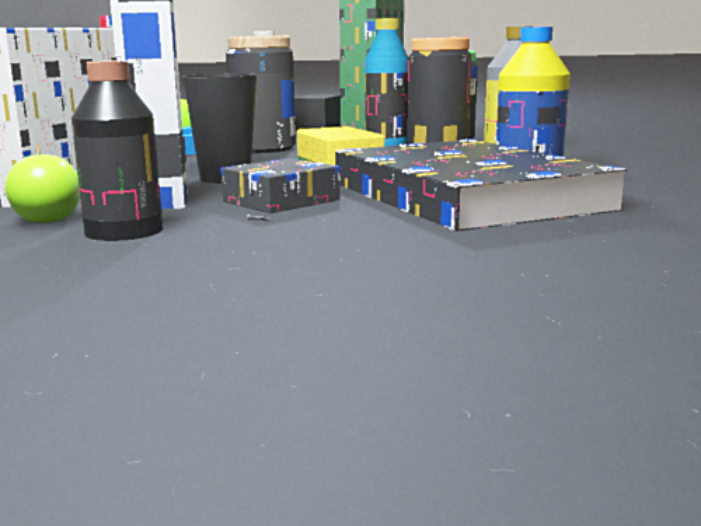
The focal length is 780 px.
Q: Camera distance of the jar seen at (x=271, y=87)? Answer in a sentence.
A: Looking through the camera, the jar seen at (x=271, y=87) is about 39.3 inches away.
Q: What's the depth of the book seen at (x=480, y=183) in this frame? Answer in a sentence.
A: From the lens, the book seen at (x=480, y=183) is about 23.6 inches away.
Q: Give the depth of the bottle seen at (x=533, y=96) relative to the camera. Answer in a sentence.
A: Relative to the camera, the bottle seen at (x=533, y=96) sits at a depth of 30.4 inches.
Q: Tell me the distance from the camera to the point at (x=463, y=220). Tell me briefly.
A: The point at (x=463, y=220) sits 23.5 inches from the camera.
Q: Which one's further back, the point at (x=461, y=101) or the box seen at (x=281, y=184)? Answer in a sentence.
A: Of the point at (x=461, y=101) and the box seen at (x=281, y=184), the camera is farther from the point at (x=461, y=101).
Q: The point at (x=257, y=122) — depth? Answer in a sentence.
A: Measured from the camera, the point at (x=257, y=122) is 39.6 inches away.
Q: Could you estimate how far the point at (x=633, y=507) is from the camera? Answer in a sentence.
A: In camera coordinates, the point at (x=633, y=507) has a depth of 9.6 inches.
